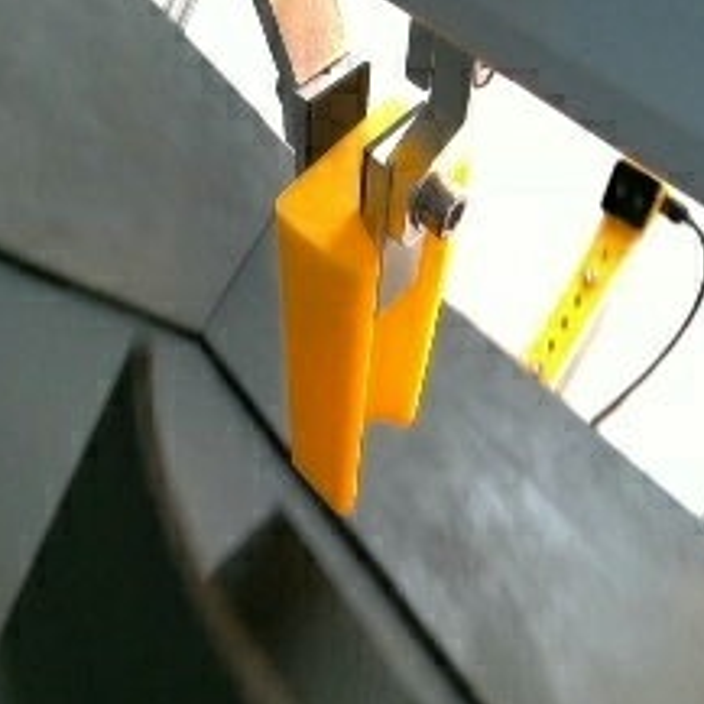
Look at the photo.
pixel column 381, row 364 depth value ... 179 millimetres
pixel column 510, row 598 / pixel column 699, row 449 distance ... 253 millimetres
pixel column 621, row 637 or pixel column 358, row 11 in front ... pixel column 621, row 637
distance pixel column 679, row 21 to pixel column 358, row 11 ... 713 millimetres
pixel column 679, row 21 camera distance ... 60 millimetres
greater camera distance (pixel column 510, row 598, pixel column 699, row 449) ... pixel column 699, row 449
